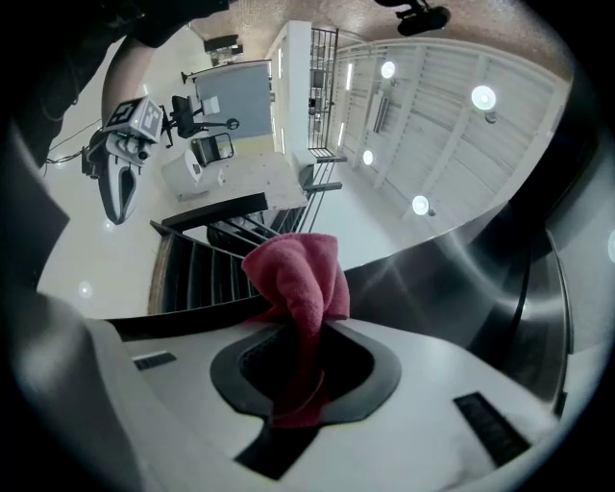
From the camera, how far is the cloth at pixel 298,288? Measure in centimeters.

Depth: 9.6 cm.

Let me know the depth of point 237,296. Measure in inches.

Roughly 68.1 in from the viewpoint.

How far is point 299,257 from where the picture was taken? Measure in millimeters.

Estimated at 104 mm.

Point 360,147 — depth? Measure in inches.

Somewhere near 193.6 in.

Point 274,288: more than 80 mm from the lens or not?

yes

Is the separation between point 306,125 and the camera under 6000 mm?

yes

